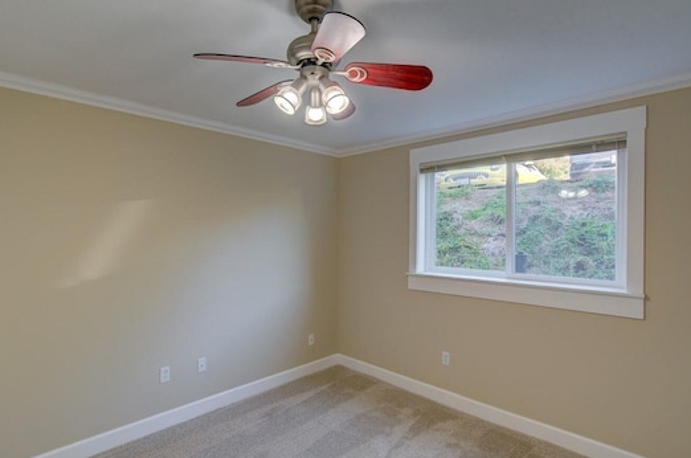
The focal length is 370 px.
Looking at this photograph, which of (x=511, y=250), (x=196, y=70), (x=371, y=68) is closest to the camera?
(x=371, y=68)

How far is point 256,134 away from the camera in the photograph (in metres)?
3.21

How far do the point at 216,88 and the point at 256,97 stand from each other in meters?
0.69

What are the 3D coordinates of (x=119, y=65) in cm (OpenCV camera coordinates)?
(-121, -87, 191)

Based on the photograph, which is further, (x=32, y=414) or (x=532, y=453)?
(x=532, y=453)

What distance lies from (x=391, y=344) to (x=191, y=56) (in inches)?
113

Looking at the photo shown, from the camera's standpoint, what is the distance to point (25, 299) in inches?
81.0

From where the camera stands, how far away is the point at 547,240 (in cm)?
280

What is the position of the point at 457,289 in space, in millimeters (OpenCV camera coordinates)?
(906, 495, 3108)

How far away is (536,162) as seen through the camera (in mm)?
2851

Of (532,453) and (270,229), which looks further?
(270,229)

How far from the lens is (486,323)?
116 inches

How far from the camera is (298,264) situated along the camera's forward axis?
11.9ft

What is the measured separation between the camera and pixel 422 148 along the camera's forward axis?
132 inches

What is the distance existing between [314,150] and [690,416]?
328 cm

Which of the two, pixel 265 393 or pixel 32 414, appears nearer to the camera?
pixel 32 414

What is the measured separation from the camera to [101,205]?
235 cm

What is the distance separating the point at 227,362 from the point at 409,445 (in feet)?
5.06

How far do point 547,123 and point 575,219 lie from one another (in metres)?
0.69

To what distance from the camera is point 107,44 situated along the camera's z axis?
1.69 m

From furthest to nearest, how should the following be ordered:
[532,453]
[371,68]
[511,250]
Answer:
[511,250] > [532,453] > [371,68]

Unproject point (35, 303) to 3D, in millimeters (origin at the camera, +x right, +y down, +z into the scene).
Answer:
(-1857, 446, 2091)

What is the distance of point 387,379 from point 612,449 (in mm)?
1697
